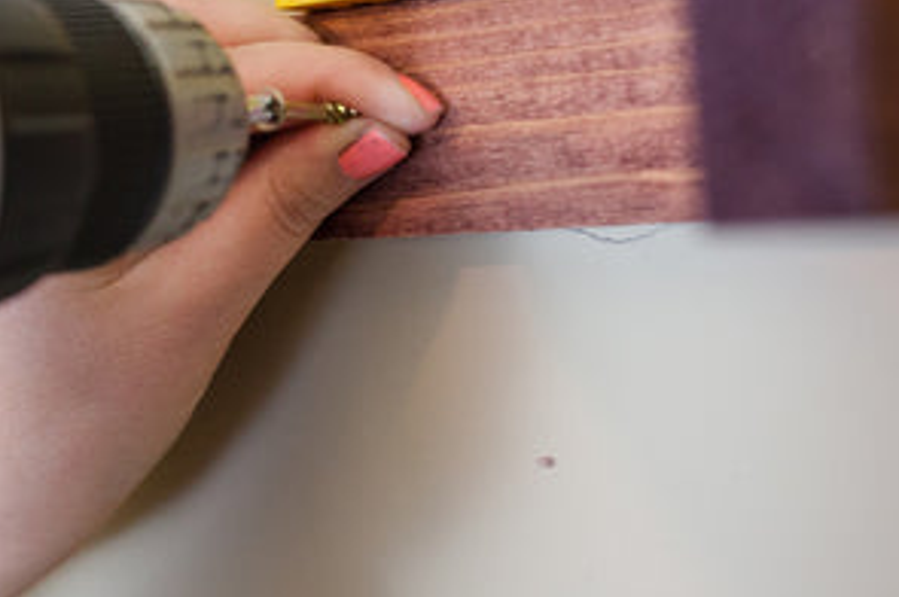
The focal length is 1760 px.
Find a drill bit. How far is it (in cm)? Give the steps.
Position in the image: (294, 111)
Edges: (251, 111), (355, 114)
Apparent size = sqrt((355 - 251)^2 + (114 - 111)^2) = 104 px
Real size ≈ 1.9 cm
Depth = focal length * real size / apparent size = 1760 * 1.9 / 104 = 32.2 cm
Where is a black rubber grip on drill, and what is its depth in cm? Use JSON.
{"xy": [62, 129], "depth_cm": 26.4}
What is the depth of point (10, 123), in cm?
25.6
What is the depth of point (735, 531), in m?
0.320
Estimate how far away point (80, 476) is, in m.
0.358
